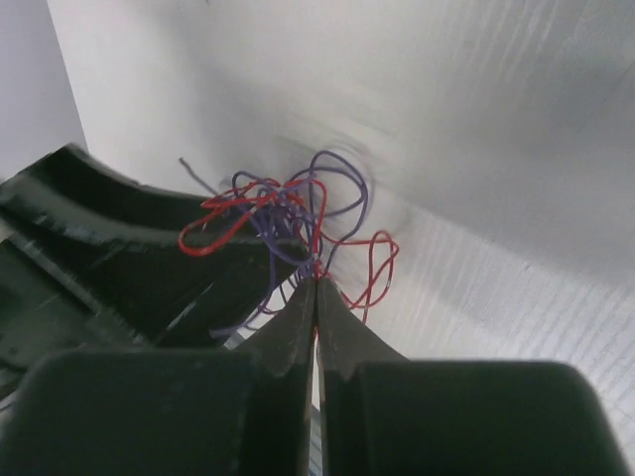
Depth reading at the spot at pixel (297, 244)?
A) 27 cm
B) 19 cm
Answer: B) 19 cm
What's the depth of the spot at pixel (572, 247) in this frame?
A) 25 cm
B) 7 cm
C) 13 cm
Answer: C) 13 cm
How far into the scene is the spot at pixel (49, 72), counting from the camera?
A) 48 cm
B) 102 cm
Answer: A) 48 cm
Tell me how far it is between the spot at pixel (382, 158) and the spot at pixel (330, 208).
A) 2 cm
B) 9 cm
C) 5 cm
Answer: C) 5 cm
I want the one farther from the camera, the spot at pixel (442, 304) or the spot at pixel (330, 208).
A) the spot at pixel (330, 208)
B) the spot at pixel (442, 304)
Answer: A) the spot at pixel (330, 208)
The spot at pixel (452, 164) to the spot at pixel (572, 247), how far?
A) 9 cm
B) 14 cm
C) 5 cm
D) 23 cm
Answer: C) 5 cm
Give me the range from the camera to the spot at pixel (382, 158).
A) 27 cm
B) 17 cm
Answer: B) 17 cm
Depth of the spot at pixel (452, 164) from the viewer?
A) 15 cm
B) 30 cm
C) 61 cm
Answer: A) 15 cm
